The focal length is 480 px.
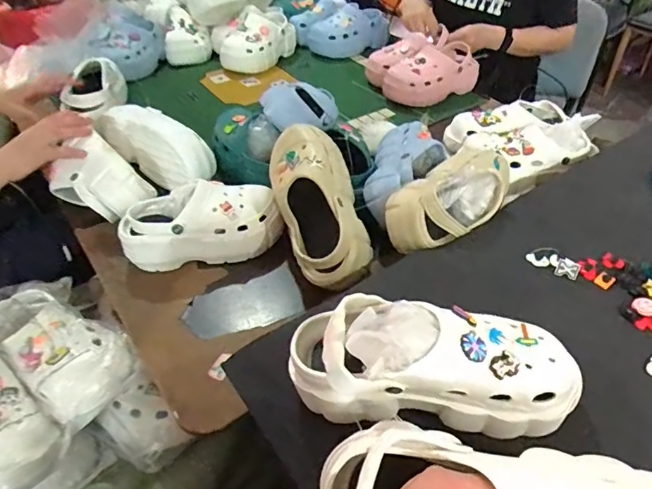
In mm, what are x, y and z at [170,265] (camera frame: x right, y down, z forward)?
(-235, 32, 752)

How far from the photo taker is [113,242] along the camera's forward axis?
30.60 inches

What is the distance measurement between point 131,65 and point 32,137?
488mm

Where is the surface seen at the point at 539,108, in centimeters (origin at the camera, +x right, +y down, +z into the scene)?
(44.9, -28.5, 98.6)

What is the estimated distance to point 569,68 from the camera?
1490 mm

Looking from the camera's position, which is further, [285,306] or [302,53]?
[302,53]

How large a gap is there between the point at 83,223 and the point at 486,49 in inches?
40.70

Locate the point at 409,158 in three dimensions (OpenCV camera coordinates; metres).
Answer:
(0.134, -0.137, 0.767)

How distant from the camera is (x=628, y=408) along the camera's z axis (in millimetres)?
457

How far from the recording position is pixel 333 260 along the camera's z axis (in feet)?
2.14

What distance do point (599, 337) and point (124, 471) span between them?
0.60 m

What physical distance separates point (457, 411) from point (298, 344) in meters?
0.16

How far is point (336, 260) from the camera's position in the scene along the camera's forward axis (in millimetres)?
654

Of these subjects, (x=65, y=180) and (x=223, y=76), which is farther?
(x=223, y=76)

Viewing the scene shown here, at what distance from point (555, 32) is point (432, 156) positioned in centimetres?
75.7

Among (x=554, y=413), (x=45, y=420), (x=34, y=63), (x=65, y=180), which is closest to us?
(x=554, y=413)

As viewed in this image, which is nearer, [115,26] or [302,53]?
[115,26]

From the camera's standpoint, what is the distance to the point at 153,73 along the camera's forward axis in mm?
1271

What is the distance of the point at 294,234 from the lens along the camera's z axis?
0.71 m

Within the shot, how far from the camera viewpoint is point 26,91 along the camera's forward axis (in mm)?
940

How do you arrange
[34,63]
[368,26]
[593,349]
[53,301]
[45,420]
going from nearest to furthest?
[593,349] → [45,420] → [53,301] → [34,63] → [368,26]

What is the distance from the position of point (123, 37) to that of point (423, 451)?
51.20 inches

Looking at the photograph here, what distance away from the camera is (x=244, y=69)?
129.3 cm
